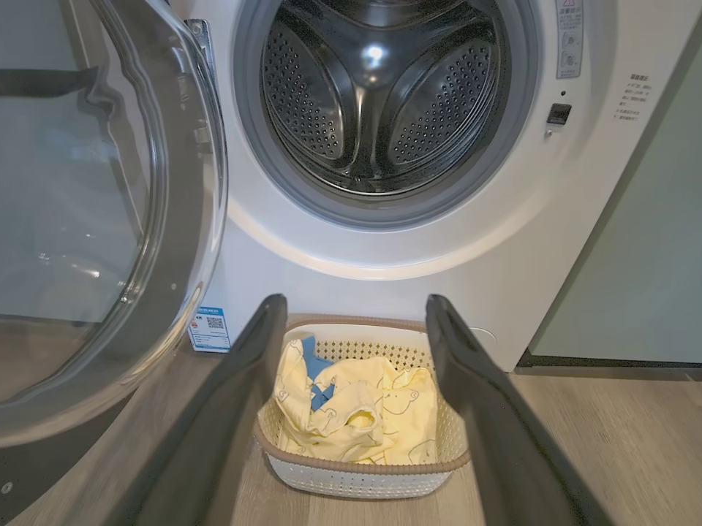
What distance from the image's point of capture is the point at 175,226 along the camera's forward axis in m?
0.339

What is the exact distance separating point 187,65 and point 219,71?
0.175 m

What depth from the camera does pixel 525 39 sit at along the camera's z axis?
35.2 centimetres

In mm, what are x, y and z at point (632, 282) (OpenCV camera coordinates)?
(420, 30, 523)

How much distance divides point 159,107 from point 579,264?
0.544 m

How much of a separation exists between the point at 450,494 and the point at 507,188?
44.0 centimetres

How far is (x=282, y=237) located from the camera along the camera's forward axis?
20.40 inches

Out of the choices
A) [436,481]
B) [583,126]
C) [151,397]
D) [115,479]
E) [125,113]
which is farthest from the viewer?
[151,397]

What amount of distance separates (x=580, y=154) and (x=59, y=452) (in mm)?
590

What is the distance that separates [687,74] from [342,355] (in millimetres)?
573

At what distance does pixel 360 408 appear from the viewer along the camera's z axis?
46.6 centimetres

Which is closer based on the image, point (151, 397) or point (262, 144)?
point (262, 144)

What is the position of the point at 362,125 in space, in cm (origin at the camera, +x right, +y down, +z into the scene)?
(1.9, -23.7, 61.9)

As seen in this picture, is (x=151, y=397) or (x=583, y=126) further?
(x=151, y=397)

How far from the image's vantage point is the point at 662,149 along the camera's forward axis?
0.399 meters

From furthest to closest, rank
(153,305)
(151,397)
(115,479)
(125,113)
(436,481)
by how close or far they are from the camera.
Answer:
(151,397) > (115,479) > (436,481) > (153,305) > (125,113)

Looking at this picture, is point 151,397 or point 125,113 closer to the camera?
point 125,113

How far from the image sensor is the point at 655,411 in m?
0.655

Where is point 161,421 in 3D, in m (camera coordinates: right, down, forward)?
(-0.310, 0.261, 0.595)

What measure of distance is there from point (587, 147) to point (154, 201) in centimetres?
46.3

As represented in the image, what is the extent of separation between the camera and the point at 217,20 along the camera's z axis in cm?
35.7

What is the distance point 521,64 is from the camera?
367mm

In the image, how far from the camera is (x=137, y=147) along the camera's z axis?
0.988 ft
